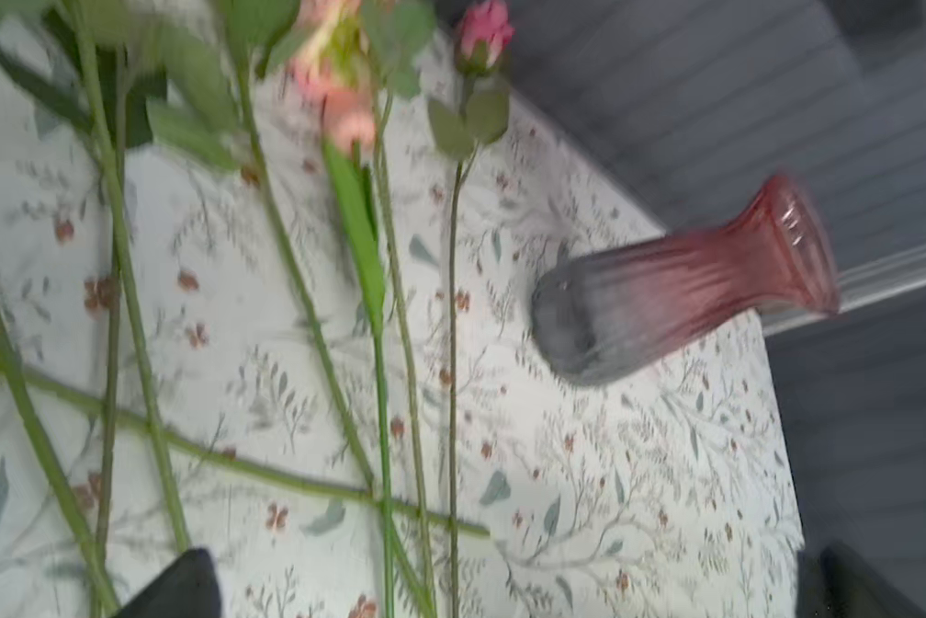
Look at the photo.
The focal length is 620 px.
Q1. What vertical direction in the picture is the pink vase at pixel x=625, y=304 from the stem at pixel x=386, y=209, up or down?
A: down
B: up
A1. A

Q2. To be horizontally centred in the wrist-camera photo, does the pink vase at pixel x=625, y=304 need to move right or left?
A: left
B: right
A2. A

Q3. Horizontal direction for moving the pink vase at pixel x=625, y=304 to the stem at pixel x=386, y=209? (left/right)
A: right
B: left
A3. B

